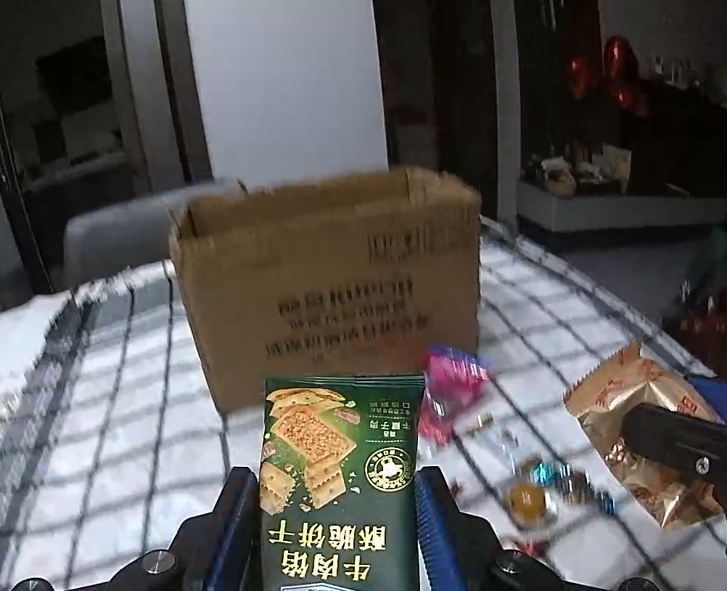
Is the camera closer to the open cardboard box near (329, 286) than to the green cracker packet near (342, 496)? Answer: no
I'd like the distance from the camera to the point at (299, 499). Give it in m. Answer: 0.108 meters, roughly.
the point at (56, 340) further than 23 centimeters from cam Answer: yes
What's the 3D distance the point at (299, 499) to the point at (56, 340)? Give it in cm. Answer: roughly 56.7 centimeters
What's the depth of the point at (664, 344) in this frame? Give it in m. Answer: It's 0.398 meters away.
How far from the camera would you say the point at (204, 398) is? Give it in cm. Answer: Estimated at 37.6 centimeters.
